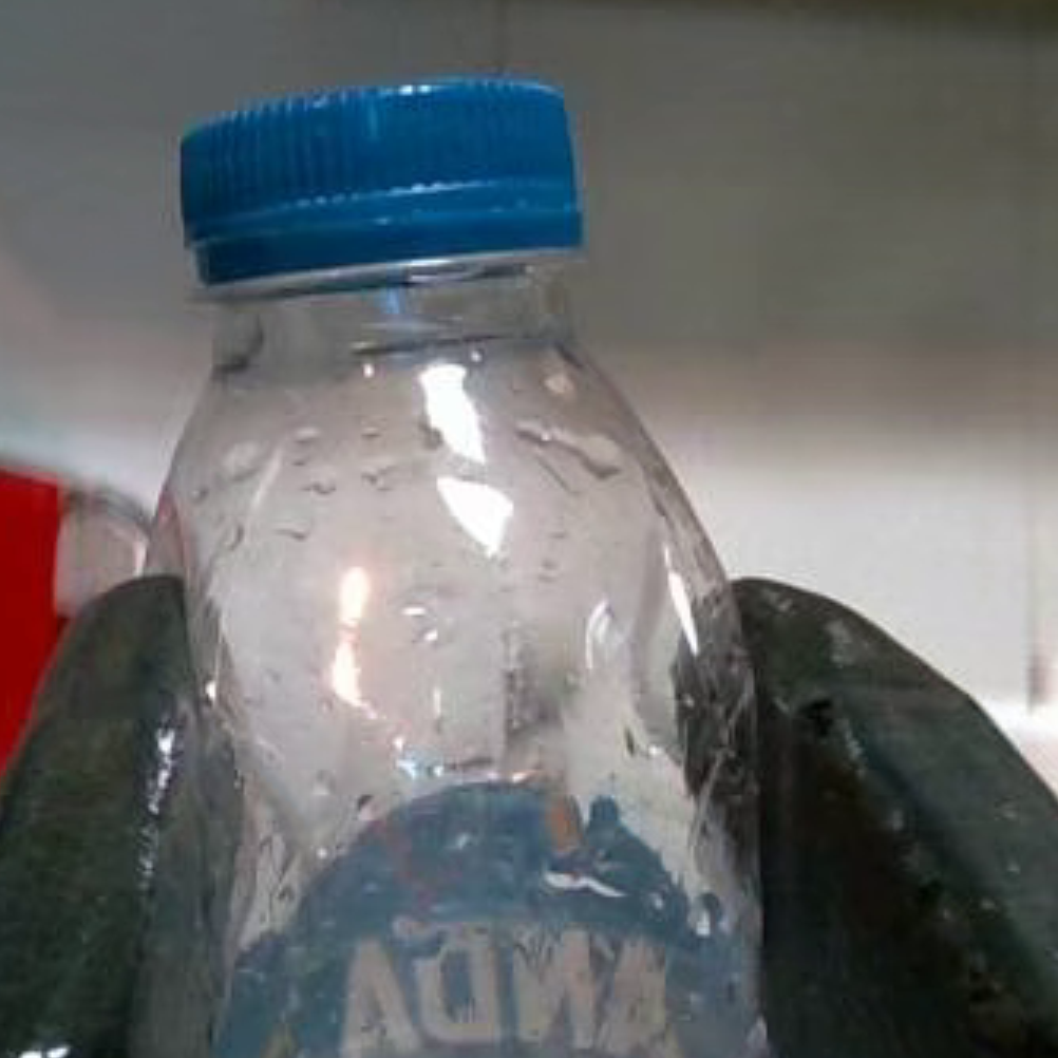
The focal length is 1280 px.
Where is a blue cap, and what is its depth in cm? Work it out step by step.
Location: (429, 169)
Edges: (183, 196), (571, 157)
Apparent size = sqrt((571 - 183)^2 + (196 - 157)^2) = 390 px
Actual size ≈ 2.6 cm
Depth = focal length * actual size / apparent size = 1280 * 2.6 / 390 = 8.5 cm
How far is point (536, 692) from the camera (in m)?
0.087
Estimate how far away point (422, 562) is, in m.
0.088
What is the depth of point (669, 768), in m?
0.086
